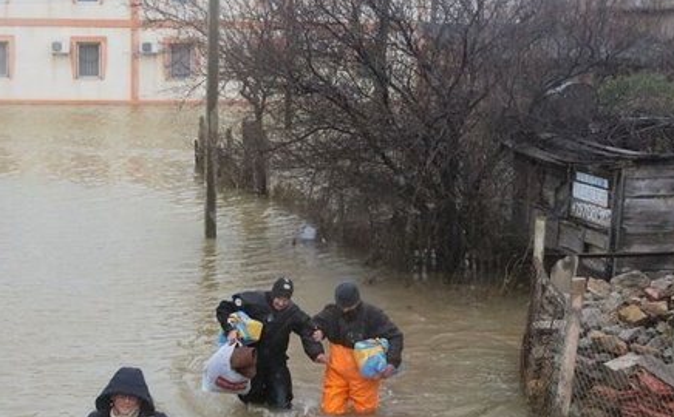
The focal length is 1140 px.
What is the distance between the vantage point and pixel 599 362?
33.6 feet

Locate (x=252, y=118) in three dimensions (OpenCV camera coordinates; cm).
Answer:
(-194, -207, 2622)

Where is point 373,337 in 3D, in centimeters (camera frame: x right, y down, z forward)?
(31, 112, 992)

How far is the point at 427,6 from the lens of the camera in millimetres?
15529

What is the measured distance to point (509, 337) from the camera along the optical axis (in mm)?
13473

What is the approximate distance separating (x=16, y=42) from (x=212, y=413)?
35530 millimetres

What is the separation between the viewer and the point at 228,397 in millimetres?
10720

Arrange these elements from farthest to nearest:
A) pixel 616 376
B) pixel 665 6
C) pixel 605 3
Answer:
pixel 665 6 > pixel 605 3 > pixel 616 376

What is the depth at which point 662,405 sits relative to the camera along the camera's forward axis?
8815 mm

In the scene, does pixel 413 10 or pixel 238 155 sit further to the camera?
pixel 238 155

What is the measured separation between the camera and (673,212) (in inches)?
555

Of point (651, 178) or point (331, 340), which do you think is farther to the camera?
point (651, 178)

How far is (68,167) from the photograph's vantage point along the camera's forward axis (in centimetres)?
2797

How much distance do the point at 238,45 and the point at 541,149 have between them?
7199 mm

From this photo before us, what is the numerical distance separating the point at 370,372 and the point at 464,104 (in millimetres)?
6266

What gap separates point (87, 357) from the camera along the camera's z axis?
484 inches

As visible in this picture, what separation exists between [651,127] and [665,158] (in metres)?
1.84

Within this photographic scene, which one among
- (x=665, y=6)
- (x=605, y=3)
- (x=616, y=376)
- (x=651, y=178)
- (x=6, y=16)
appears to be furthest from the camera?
(x=6, y=16)

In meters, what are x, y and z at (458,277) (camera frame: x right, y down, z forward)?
(1.68, 0.97, 16.10)

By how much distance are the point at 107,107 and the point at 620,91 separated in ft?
91.0

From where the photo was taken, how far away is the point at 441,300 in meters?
15.3

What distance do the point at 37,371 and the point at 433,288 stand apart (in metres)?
6.17

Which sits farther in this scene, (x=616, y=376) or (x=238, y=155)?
(x=238, y=155)
